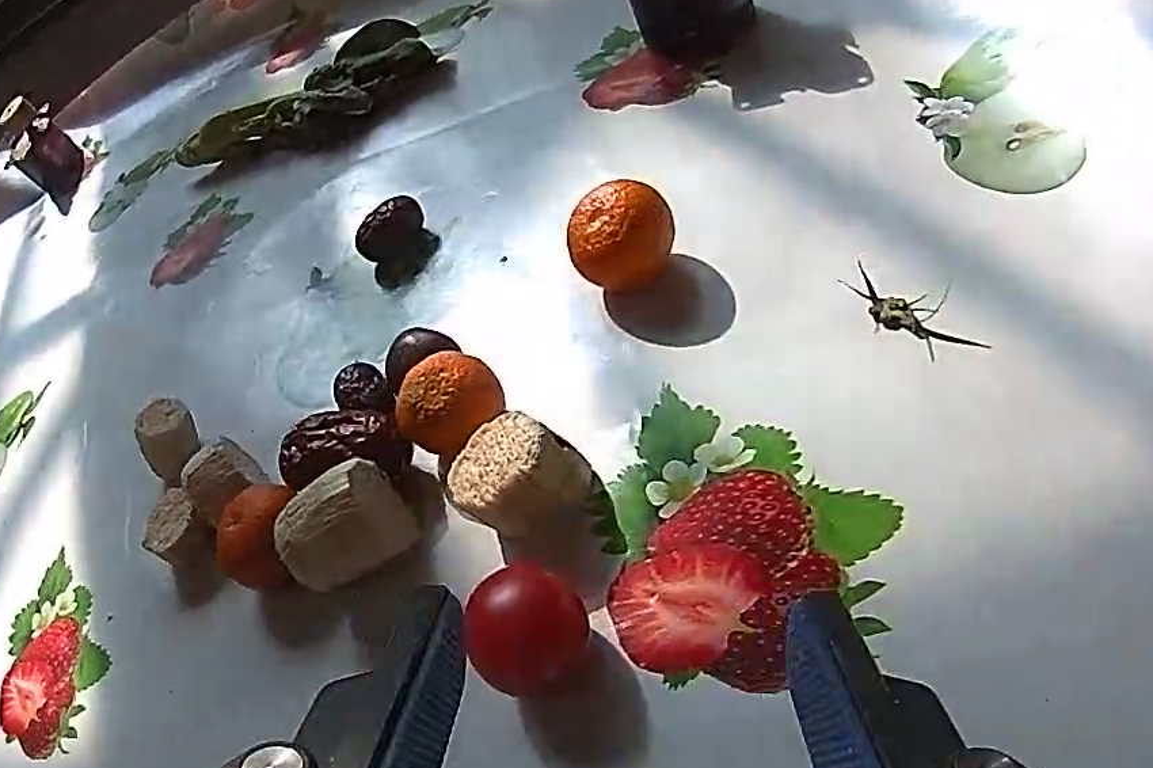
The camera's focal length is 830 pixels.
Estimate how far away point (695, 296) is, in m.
0.256
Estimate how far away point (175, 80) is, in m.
0.631
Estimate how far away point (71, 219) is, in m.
0.554
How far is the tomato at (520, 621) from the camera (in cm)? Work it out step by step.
Real size ≈ 2.9 cm
Opposite edges: (494, 573), (555, 686)
Size in pixels = √((555 - 494)² + (686 - 573)²) = 128 px
Distance from the camera = focal length · real size / size in pixels = 830 · 2.9 / 128 = 18.8 cm
